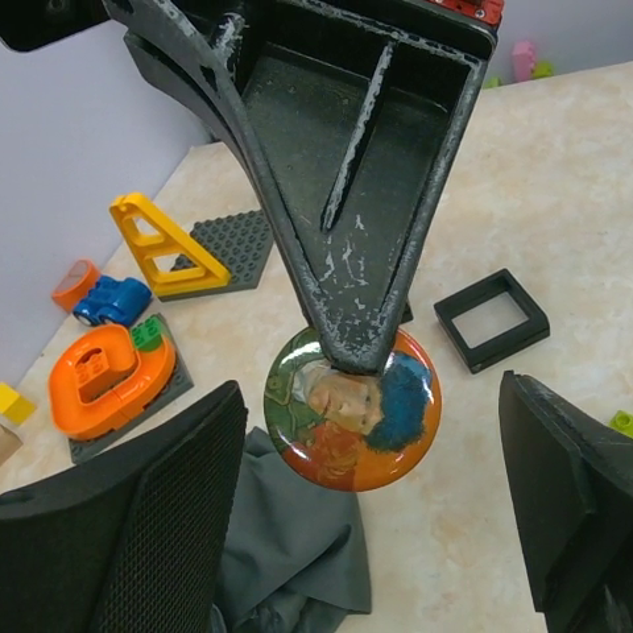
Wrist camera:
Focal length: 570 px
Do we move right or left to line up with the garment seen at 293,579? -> left
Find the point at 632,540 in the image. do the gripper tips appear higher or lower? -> higher
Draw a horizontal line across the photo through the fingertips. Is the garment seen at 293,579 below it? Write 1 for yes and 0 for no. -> 1
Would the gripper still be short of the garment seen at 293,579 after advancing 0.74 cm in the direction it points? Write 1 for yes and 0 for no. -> 1
